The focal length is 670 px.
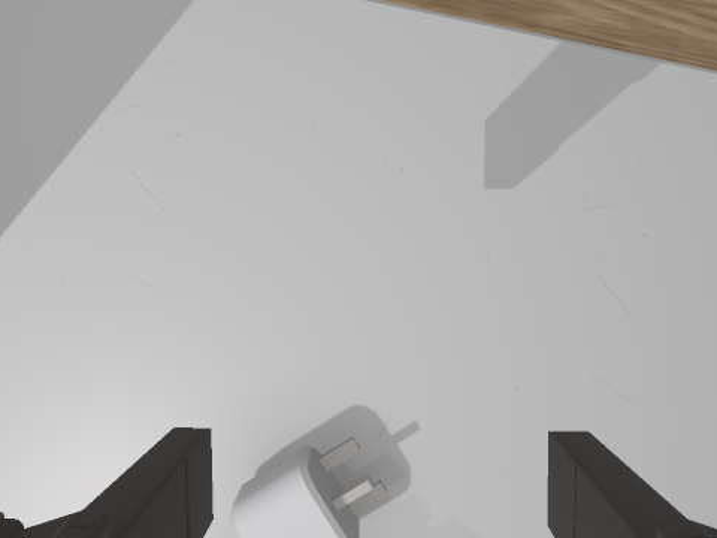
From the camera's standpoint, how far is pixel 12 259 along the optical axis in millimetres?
292

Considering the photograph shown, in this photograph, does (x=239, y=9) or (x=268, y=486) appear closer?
(x=268, y=486)

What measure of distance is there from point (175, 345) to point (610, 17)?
867mm

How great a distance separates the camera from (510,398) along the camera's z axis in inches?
11.50

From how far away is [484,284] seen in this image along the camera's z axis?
29.0 centimetres

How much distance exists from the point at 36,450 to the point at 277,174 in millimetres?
164

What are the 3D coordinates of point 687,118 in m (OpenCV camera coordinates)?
(0.139, -0.063, 0.284)

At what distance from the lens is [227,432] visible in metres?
0.295

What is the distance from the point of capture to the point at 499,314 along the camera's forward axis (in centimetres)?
29.0

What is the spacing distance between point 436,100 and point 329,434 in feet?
0.499

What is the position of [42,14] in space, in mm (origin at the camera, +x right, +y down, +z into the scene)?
(-137, -110, 286)

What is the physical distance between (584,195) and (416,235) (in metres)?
0.074

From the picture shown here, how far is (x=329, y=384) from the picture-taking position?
29.3 cm

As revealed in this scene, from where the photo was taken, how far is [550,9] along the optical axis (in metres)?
0.939

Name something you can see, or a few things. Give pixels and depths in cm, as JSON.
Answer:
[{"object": "charger", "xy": [305, 498], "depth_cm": 25.4}]

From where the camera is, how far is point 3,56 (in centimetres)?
28.7
